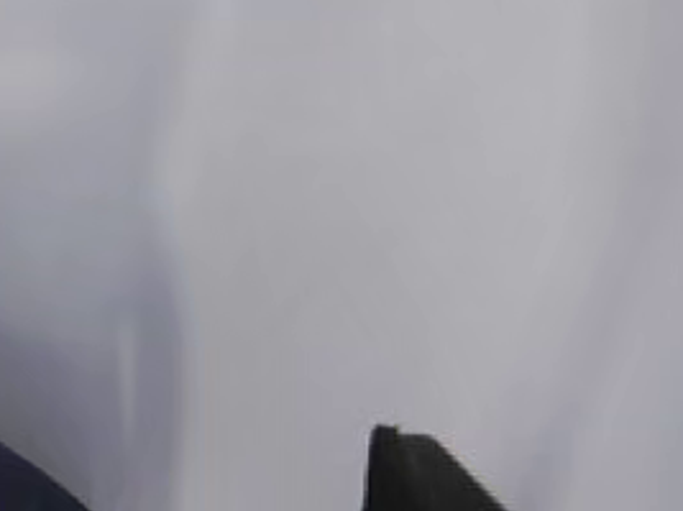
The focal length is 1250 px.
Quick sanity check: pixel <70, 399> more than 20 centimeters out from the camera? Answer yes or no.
Yes
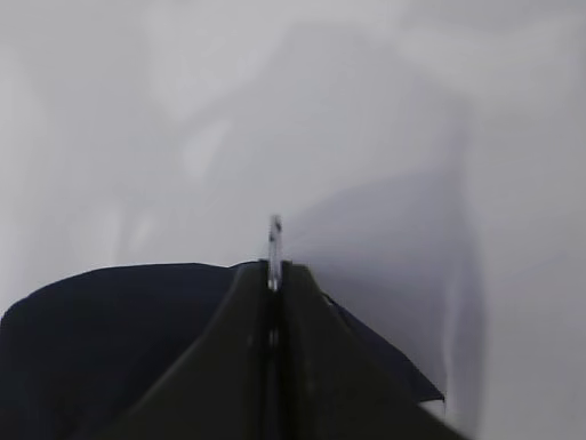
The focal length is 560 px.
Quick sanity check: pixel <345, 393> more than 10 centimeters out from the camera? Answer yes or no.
No
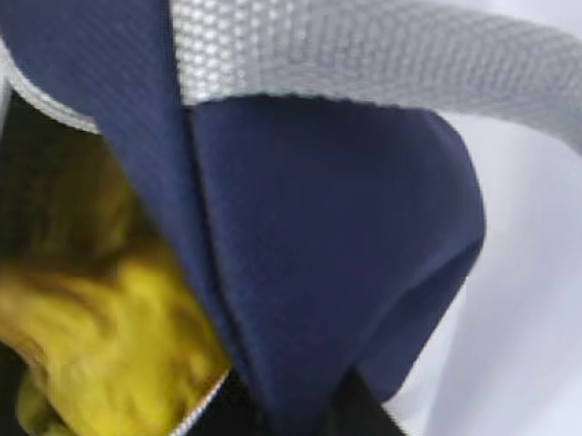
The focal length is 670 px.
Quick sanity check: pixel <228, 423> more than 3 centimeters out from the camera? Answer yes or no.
Yes
